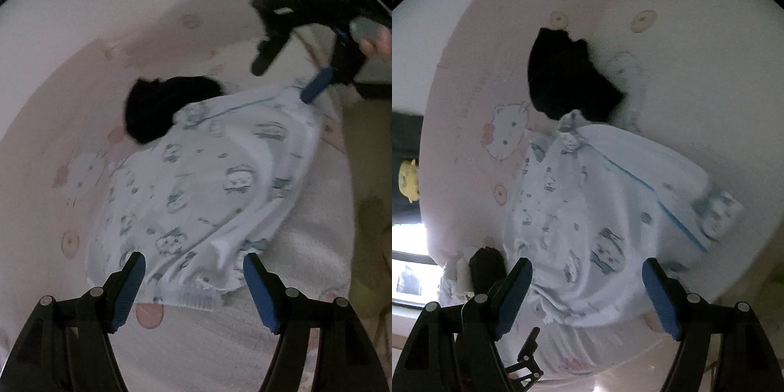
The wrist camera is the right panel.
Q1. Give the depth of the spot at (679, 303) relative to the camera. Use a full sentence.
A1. In camera coordinates, the spot at (679, 303) has a depth of 2.6 in.

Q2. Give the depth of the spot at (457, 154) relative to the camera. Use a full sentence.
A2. In camera coordinates, the spot at (457, 154) has a depth of 20.4 in.

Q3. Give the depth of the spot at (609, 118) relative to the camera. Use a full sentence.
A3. In camera coordinates, the spot at (609, 118) has a depth of 9.5 in.

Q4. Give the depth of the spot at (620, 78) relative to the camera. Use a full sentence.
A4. In camera coordinates, the spot at (620, 78) has a depth of 9.2 in.

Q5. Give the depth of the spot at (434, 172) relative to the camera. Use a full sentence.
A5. In camera coordinates, the spot at (434, 172) has a depth of 20.0 in.

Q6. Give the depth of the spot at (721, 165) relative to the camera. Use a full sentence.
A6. In camera coordinates, the spot at (721, 165) has a depth of 4.8 in.

